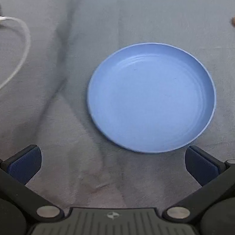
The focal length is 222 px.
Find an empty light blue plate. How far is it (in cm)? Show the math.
Location: (151, 97)
Endpoints: (86, 98), (215, 98)
Size in the image = 215 - 86 = 129 px
Physical size ≈ 20.0 cm
Depth = focal length × physical size / size in the image = 222 × 20.0 / 129 = 34.4 cm
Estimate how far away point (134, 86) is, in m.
0.364
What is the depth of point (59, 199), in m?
0.232
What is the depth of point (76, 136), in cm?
31.2
